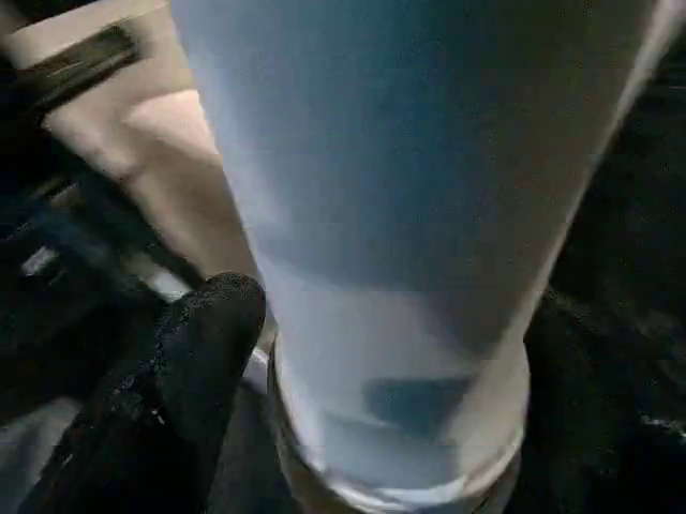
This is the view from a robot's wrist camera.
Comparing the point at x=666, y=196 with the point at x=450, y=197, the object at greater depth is the point at x=666, y=196.
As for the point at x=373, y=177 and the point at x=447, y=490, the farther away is the point at x=447, y=490.
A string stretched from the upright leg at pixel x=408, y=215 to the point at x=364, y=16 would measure 0.02 meters.
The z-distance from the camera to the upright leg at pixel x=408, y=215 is 0.04 meters.
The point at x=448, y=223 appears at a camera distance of 0.04 meters.
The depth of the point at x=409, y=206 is 0.04 meters.
